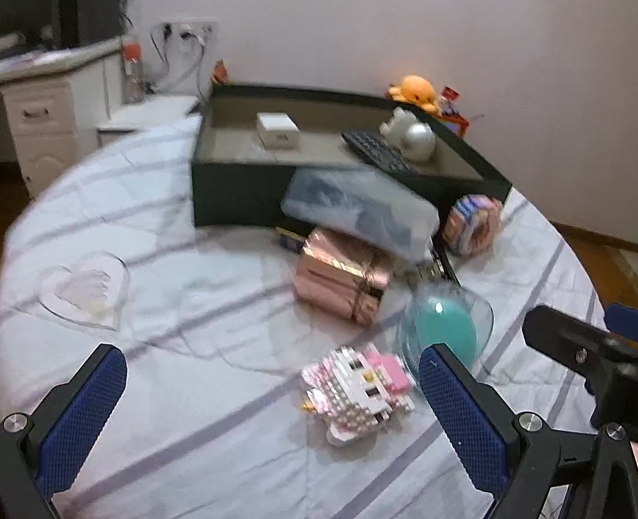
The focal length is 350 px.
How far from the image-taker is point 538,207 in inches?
72.34

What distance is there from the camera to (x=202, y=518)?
0.11m

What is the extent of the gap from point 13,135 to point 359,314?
4.344 feet

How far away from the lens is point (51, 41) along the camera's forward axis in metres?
0.89

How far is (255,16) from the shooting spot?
1158 millimetres

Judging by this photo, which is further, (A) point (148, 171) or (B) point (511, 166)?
(B) point (511, 166)

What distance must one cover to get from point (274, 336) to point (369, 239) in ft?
0.24

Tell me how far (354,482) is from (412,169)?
31.2 cm

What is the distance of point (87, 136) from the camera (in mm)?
970

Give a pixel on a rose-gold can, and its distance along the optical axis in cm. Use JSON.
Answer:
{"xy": [342, 284], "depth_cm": 19.7}

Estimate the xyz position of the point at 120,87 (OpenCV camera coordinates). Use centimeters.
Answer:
(-77.2, -69.0, 112.8)

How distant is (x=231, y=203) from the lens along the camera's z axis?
9.73 inches

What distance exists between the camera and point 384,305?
0.23 m

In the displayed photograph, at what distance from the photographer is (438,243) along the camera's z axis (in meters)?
0.28

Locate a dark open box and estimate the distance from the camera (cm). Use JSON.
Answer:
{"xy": [219, 194], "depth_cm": 24.0}

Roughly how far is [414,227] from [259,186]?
0.371 feet

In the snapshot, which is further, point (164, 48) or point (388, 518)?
point (164, 48)

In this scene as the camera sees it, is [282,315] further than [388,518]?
Yes

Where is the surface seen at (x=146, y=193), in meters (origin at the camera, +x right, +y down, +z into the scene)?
(-0.147, -0.056, 0.275)
